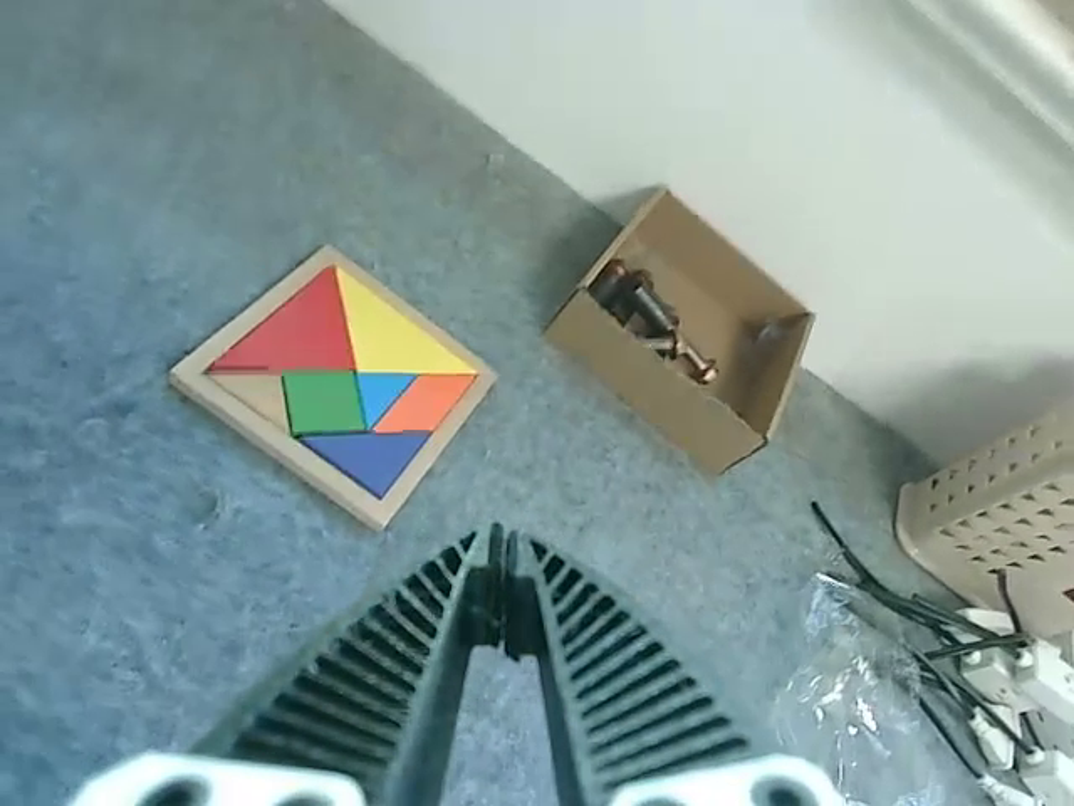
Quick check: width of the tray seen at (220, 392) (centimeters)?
12.1
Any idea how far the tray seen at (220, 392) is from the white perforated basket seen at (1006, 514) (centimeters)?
48.4
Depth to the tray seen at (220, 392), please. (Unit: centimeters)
35.2
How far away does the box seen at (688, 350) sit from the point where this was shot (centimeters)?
52.0
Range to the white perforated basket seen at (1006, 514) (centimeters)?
50.2
